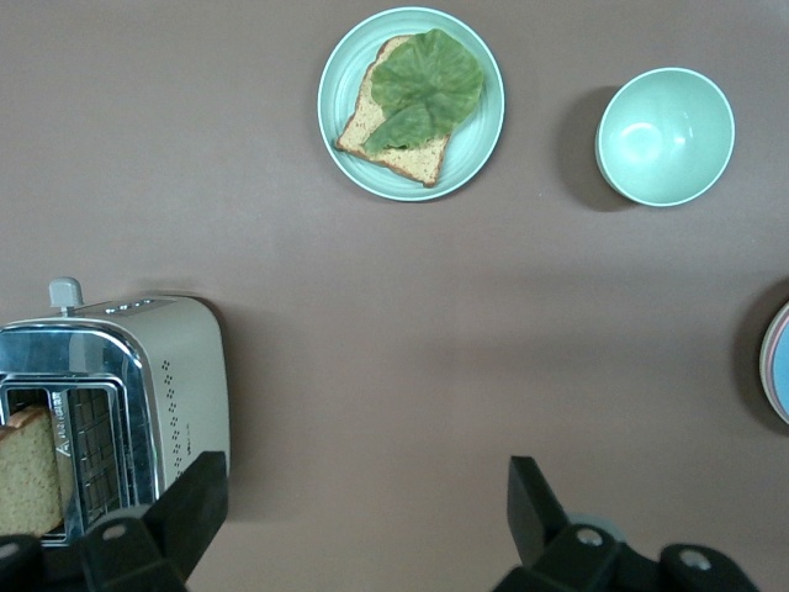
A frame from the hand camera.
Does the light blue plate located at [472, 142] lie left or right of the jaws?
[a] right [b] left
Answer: [a]
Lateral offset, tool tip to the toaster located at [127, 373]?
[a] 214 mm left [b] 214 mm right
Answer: [a]
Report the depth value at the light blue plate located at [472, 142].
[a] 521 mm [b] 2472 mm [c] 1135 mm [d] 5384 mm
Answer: [a]
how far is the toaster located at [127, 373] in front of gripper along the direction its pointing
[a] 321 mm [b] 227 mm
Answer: [b]
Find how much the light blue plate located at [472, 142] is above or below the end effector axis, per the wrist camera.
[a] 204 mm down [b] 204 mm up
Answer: [b]
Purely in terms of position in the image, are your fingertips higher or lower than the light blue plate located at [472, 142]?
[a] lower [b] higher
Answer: [a]
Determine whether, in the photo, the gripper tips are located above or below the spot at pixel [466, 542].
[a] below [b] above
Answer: [b]
